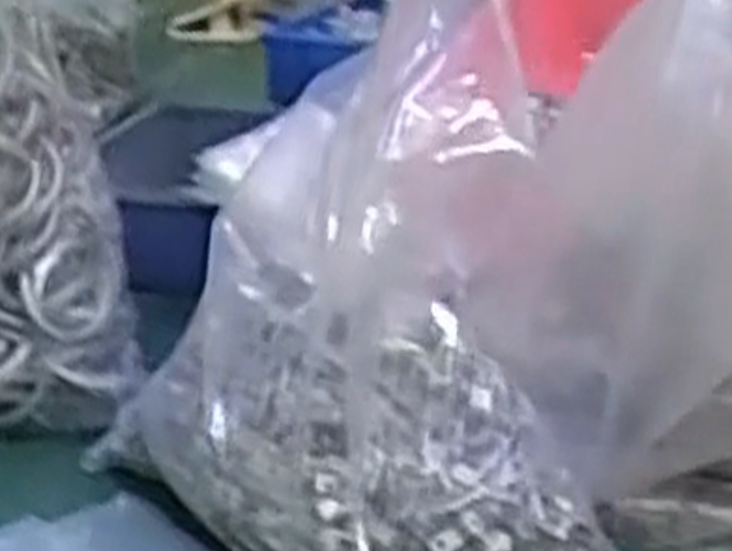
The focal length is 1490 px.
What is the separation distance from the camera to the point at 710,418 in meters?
0.64

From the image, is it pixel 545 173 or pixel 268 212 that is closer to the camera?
pixel 545 173

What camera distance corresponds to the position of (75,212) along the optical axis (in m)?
0.79

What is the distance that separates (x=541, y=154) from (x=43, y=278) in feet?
0.99

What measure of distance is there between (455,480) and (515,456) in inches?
1.17

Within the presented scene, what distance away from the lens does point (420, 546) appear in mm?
622

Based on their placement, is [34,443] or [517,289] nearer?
[517,289]

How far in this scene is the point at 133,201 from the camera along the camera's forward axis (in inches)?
35.28

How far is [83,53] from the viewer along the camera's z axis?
4.284 feet

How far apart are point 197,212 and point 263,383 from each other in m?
0.22

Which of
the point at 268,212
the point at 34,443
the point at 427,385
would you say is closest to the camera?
the point at 427,385

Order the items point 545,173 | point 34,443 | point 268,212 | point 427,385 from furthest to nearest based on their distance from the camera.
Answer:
point 268,212, point 34,443, point 427,385, point 545,173

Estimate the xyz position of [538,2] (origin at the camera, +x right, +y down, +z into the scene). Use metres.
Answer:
(0.114, -0.181, 0.996)

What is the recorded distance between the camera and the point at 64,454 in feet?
2.49

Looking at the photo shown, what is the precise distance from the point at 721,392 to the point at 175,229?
15.19 inches

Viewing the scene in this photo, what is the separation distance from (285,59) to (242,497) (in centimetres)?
78.1

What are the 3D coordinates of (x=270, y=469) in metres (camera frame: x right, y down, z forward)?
(-0.042, 0.085, 0.651)

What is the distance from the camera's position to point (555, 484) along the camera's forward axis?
0.65 metres

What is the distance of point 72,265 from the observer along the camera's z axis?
0.79 m

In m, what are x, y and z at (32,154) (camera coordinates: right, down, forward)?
(-0.169, -0.061, 0.751)

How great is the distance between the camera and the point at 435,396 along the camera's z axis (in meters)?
0.65

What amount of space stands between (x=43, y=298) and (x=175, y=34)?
75.9 centimetres
